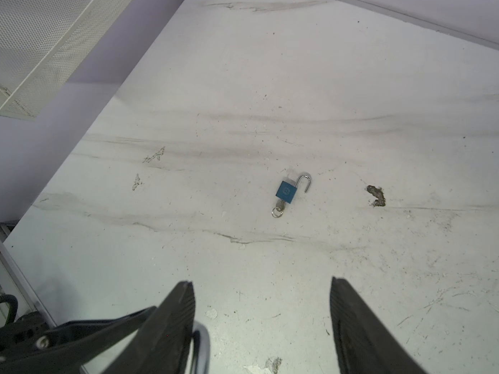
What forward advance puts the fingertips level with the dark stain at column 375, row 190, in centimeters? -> 22 centimeters
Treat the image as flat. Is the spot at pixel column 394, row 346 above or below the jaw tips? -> below
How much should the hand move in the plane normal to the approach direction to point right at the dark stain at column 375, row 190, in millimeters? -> right 167 millimeters / down 109 millimeters
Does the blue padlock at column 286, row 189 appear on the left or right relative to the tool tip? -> right
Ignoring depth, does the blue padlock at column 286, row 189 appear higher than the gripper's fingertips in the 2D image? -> yes
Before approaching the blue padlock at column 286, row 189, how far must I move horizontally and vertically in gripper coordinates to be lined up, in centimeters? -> right 4 centimeters / down 12 centimeters
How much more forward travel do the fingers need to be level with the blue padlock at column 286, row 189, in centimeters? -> 24 centimeters
